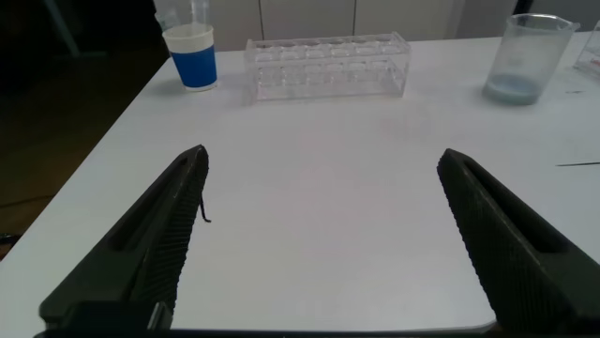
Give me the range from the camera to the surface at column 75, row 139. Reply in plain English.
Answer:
Maybe 1.810 metres.
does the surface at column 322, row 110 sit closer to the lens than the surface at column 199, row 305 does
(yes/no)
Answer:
no
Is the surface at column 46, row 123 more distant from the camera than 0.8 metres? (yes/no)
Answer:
yes
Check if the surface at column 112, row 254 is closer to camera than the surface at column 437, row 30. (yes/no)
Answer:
yes
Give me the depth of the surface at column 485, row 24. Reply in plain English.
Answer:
The camera is 1.191 metres from the surface at column 485, row 24.
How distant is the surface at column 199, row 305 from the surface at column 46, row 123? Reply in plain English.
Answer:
Around 2.361 metres.
